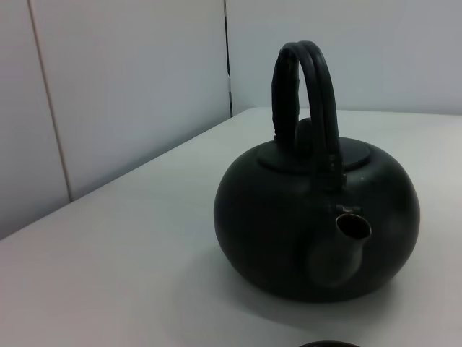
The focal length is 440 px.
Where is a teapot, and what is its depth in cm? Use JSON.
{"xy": [317, 231], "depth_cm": 23.1}
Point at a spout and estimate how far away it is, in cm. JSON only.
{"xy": [346, 242], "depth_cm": 19.9}
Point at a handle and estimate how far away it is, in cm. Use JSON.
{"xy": [324, 105], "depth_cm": 23.2}
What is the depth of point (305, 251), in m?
0.238
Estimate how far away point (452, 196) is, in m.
0.408
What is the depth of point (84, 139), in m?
0.497
